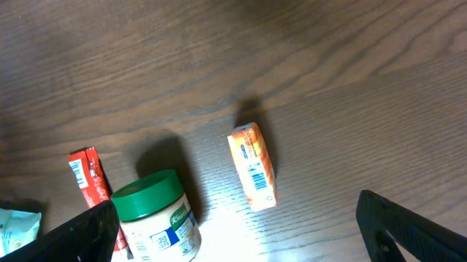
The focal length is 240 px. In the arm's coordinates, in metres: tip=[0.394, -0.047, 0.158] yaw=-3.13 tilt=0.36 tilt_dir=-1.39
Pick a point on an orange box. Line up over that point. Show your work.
Orange box: pixel (249, 150)
Spot straight below the gripper: (239, 160)
Gap right in the image ≈ 0.008 m
Gap up in the image ≈ 0.009 m
Image right, in the arm's axes = (cos(yaw), sin(yaw)) = (cos(-3.13), sin(-3.13)) = (-1.000, -0.012)
Image up, in the arm's axes = (-sin(yaw), cos(yaw)) = (0.012, -1.000)
Move = gap right × image right + gap up × image up = 0.008 × (-1.000, -0.012) + 0.009 × (0.012, -1.000) = (-0.008, -0.009) m
New position = tip + move = (0.394, -0.047) + (-0.008, -0.009) = (0.386, -0.056) m
Length of the move = √((-0.008)² + (-0.009)²) = 0.012 m
Lined up before the move (within 0.02 m)? 0.012 < 0.02, so yes
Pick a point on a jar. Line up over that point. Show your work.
Jar: pixel (157, 222)
Spot straight below the gripper: (239, 160)
Gap right in the image ≈ -0.072 m
Gap up in the image ≈ -0.056 m
Image right, in the arm's axes = (cos(yaw), sin(yaw)) = (cos(-3.13), sin(-3.13)) = (-1.000, -0.012)
Image up, in the arm's axes = (-sin(yaw), cos(yaw)) = (0.012, -1.000)
Move = gap right × image right + gap up × image up = -0.072 × (-1.000, -0.012) + (-0.056) × (0.012, -1.000) = (0.071, 0.057) m
New position = tip + move = (0.394, -0.047) + (0.071, 0.057) = (0.465, 0.010) m
Length of the move = √(0.071² + 0.057²) = 0.091 m
Lined up before the move (within 0.02 m)? 0.091 ≥ 0.02, so no
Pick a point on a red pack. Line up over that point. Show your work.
Red pack: pixel (83, 159)
Spot straight below the gripper: (239, 160)
Gap right in the image ≈ -0.180 m
Gap up in the image ≈ -0.013 m
Image right, in the arm's axes = (cos(yaw), sin(yaw)) = (cos(-3.13), sin(-3.13)) = (-1.000, -0.012)
Image up, in the arm's axes = (-sin(yaw), cos(yaw)) = (0.012, -1.000)
Move = gap right × image right + gap up × image up = -0.180 × (-1.000, -0.012) + (-0.013) × (0.012, -1.000) = (0.180, 0.015) m
New position = tip + move = (0.394, -0.047) + (0.180, 0.015) = (0.574, -0.032) m
Length of the move = √(0.180² + 0.015²) = 0.181 m
Lined up before the move (within 0.02 m)? 0.181 ≥ 0.02, so no
